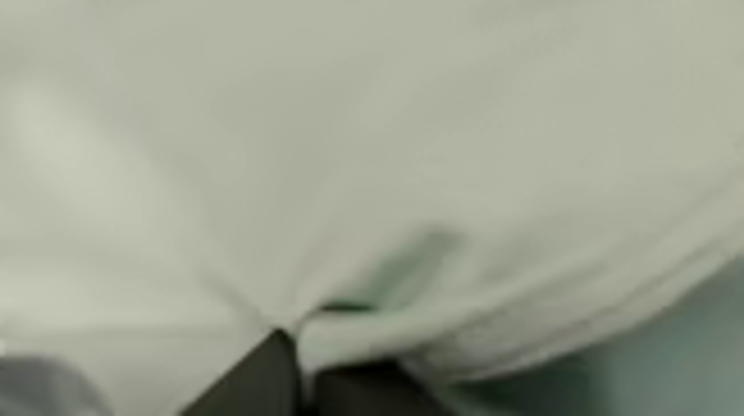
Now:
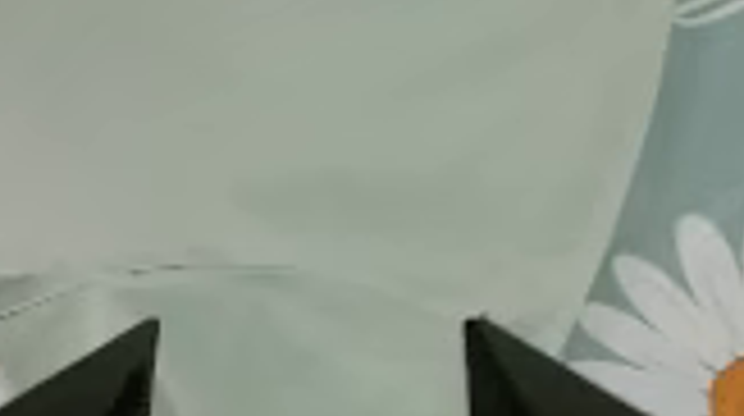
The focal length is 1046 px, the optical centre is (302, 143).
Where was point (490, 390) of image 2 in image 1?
on the gripper
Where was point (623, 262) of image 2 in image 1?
out of view
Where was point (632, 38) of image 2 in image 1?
out of view
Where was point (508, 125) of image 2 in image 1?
out of view
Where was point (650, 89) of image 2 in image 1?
out of view
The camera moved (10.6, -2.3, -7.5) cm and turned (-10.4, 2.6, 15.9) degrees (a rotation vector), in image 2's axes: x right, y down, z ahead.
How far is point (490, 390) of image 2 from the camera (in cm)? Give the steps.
Same point in image 1: it moves with the camera, so can't triangulate
Estimated depth ~ 17.6 cm
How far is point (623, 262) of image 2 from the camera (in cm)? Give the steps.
Same point in image 1: out of view, so can't triangulate
Estimated depth ~ 31.2 cm
